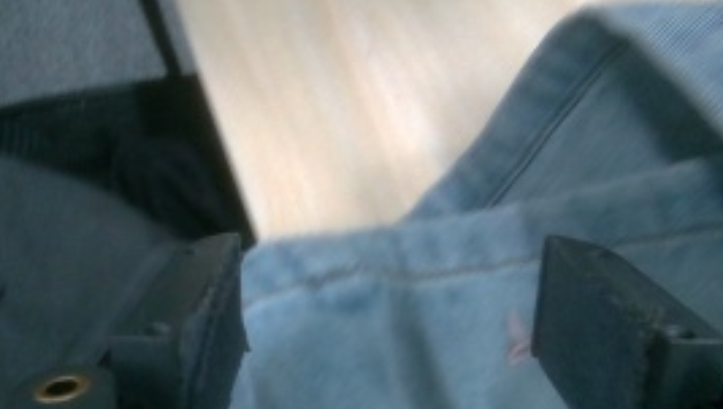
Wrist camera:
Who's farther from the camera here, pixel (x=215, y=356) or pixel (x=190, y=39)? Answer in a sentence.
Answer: Ranking pixel (x=215, y=356) and pixel (x=190, y=39) by depth, the farther comes out as pixel (x=190, y=39).
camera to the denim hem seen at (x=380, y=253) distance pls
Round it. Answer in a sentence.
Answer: Looking through the camera, the denim hem seen at (x=380, y=253) is about 17 cm away.
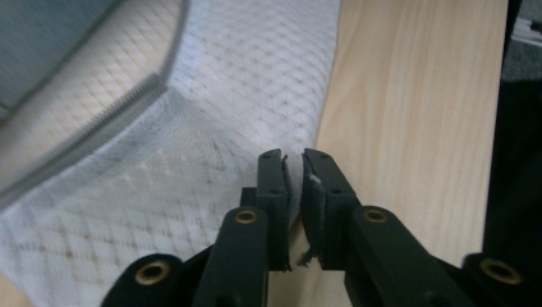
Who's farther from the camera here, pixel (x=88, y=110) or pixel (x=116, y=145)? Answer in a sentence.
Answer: Ranking pixel (x=88, y=110) and pixel (x=116, y=145) by depth, the farther comes out as pixel (x=88, y=110).
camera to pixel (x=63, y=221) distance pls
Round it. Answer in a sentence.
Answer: Looking through the camera, pixel (x=63, y=221) is about 10 cm away.
